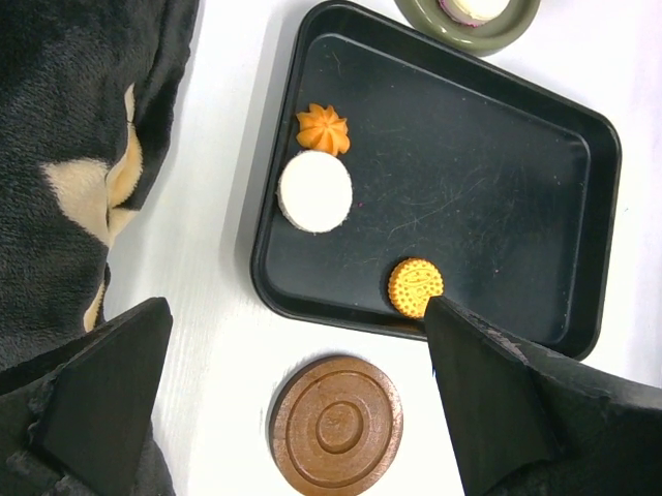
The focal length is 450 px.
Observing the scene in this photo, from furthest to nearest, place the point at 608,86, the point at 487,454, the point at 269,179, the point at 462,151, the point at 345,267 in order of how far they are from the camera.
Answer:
1. the point at 608,86
2. the point at 462,151
3. the point at 345,267
4. the point at 269,179
5. the point at 487,454

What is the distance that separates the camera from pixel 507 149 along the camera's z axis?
16.76 inches

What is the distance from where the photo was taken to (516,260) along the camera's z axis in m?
0.427

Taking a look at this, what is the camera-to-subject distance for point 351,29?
1.155 feet

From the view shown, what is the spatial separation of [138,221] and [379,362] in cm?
21.5

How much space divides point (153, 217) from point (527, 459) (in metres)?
0.271

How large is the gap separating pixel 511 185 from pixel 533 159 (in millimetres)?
38

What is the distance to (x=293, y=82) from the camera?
1.041 feet

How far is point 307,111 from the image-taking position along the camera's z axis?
13.59 inches

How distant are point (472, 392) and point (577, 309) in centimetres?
39.5

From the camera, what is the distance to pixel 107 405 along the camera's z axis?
0.314 feet

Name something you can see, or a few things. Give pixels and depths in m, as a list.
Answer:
- white cake [314,191]: 0.314 m

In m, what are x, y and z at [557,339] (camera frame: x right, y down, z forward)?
(0.218, 0.089, 0.444)

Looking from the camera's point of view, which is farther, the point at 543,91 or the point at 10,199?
the point at 543,91

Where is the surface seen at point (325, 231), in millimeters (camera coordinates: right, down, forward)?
(-5, -13, 349)

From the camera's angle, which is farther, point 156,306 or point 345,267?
point 345,267

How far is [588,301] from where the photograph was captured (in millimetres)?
443

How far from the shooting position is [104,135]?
0.177 m
